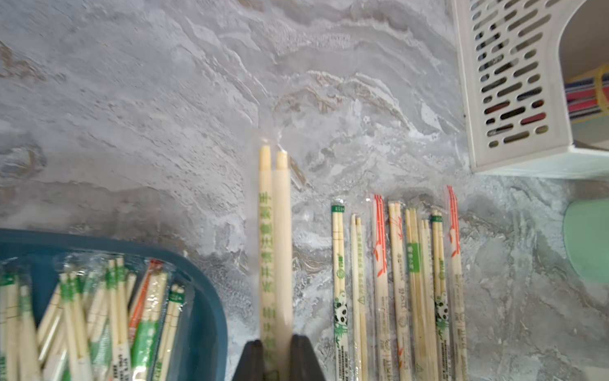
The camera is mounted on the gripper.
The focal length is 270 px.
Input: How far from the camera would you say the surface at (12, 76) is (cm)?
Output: 16.6
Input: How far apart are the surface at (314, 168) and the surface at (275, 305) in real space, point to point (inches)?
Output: 7.0
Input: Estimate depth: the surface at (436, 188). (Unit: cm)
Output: 30.9
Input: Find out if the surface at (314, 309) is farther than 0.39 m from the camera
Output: no
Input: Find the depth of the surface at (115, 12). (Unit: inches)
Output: 7.8
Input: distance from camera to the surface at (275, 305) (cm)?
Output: 8.4
